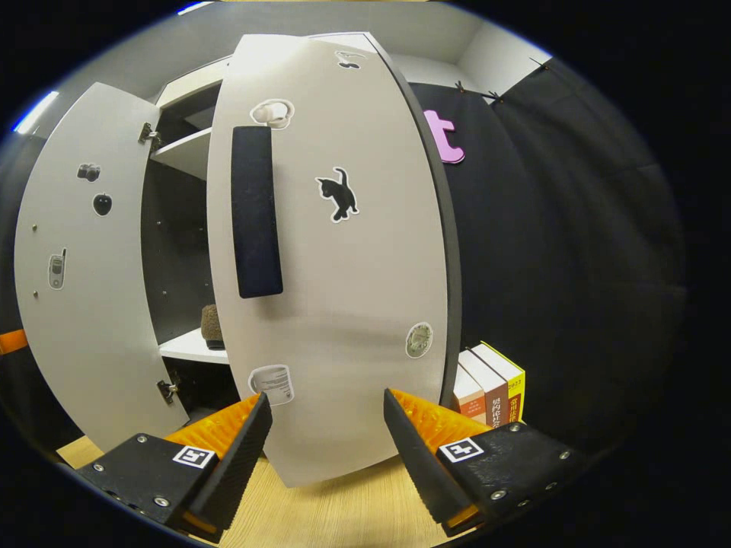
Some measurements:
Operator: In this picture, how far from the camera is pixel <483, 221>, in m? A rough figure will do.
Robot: 0.75
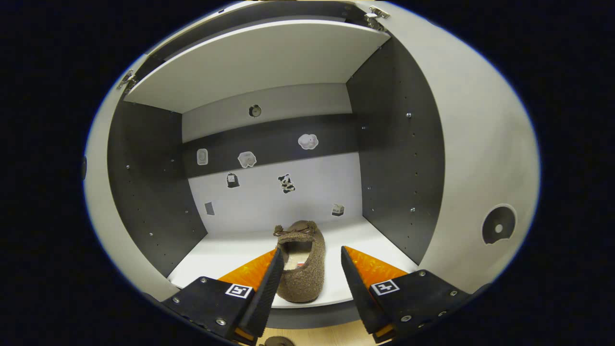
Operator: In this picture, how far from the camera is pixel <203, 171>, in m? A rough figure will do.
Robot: 0.37
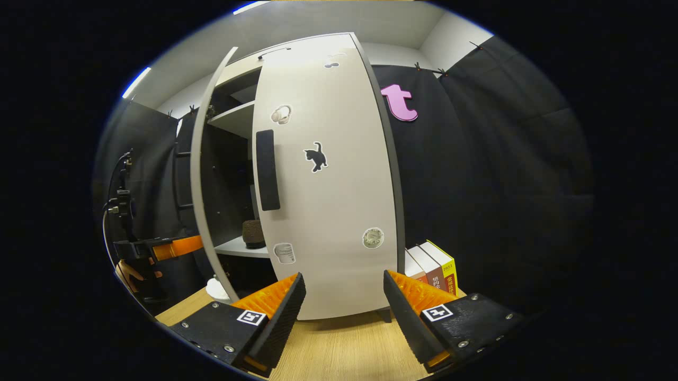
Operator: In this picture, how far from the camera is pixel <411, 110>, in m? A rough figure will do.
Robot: 0.76
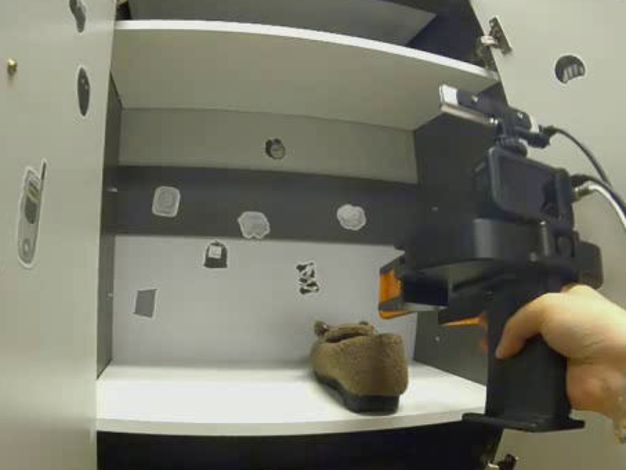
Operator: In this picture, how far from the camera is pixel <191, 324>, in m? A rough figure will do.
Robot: 0.65
